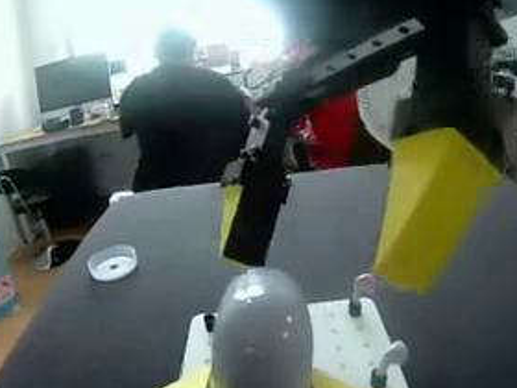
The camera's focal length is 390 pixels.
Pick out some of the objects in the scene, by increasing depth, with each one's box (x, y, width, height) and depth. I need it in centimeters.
1. white round dish: [87, 244, 51, 39], 45.0 cm
2. black computer monitor: [35, 54, 76, 61], 226.4 cm

